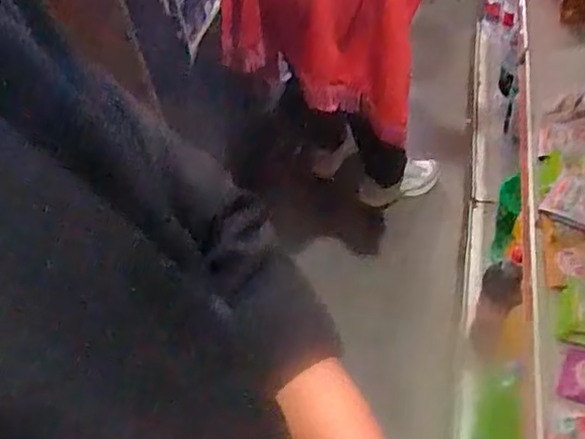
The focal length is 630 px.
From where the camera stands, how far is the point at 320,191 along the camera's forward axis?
73.56 inches

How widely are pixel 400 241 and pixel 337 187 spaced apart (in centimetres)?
24.6

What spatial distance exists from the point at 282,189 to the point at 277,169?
0.308 ft

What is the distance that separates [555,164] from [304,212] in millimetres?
958

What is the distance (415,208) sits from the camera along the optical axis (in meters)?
1.81

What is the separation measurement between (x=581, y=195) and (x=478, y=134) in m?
0.77

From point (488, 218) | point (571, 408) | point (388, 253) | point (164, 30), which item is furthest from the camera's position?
point (388, 253)

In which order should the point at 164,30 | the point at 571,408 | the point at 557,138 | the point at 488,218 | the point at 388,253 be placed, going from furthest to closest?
1. the point at 388,253
2. the point at 488,218
3. the point at 164,30
4. the point at 557,138
5. the point at 571,408

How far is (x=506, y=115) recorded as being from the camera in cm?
162.3

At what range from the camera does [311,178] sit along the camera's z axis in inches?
74.07

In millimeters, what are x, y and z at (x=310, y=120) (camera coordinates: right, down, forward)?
(52, -281, 1772)

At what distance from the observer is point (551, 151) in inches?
41.64

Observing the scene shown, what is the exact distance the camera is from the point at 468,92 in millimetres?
2047

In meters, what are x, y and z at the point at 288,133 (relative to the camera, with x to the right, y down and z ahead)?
(-0.010, -0.249, 1.812)

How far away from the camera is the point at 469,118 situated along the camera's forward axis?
6.816 ft

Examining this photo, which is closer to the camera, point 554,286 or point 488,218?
point 554,286

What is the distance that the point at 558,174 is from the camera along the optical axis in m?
0.98

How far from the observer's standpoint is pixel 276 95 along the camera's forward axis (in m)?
1.72

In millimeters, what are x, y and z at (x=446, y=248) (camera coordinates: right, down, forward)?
(430, 80, 1731)

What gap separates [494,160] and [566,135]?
2.049ft

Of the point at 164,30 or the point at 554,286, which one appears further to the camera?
the point at 164,30

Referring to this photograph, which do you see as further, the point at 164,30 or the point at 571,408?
the point at 164,30

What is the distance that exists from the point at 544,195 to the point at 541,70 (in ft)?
1.90
